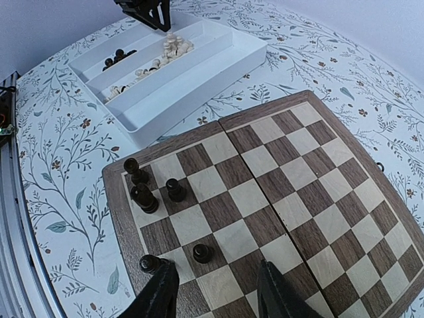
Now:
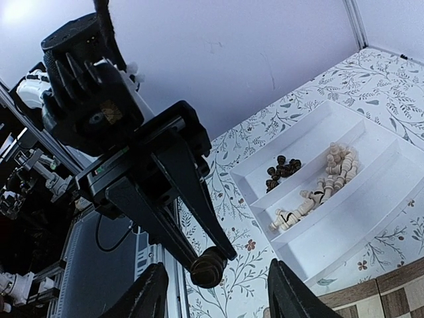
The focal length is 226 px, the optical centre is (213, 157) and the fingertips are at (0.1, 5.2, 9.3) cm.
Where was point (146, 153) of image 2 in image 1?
out of view
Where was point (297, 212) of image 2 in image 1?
[131, 84]
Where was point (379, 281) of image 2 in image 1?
[221, 121]
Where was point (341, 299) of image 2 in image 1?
[184, 140]
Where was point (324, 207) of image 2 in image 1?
[156, 75]
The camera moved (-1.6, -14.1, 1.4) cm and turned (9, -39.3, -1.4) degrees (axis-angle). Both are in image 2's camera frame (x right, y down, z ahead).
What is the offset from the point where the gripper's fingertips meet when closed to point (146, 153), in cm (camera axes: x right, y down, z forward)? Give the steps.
In image 1: out of view, so can't triangulate
Depth ~ 13.9 cm
Right of the camera = (x - centre x) * depth / focal length = (146 - 213) * 13.9 / 226 = -4.1 cm
Down from the camera = (y - centre y) * depth / focal length = (153 - 157) * 13.9 / 226 = -0.2 cm
From the fingertips = (right, down, depth) - fingertips = (-4.1, -0.2, 13.9) - (0.1, 5.2, 9.3) = (-4.2, -5.4, 4.6) cm
Between the fingers? no
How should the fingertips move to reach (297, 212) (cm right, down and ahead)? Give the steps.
In image 1: (131, 84)
Lens distortion: too large to triangulate
Depth ~ 32.1 cm
Right of the camera ~ 12.9 cm
Down from the camera ~ 8.3 cm
From the fingertips = (right, down, depth) - fingertips = (12.9, 8.3, 32.1) - (0.1, 5.2, 9.3) = (12.8, 3.1, 22.8) cm
Between the fingers? no
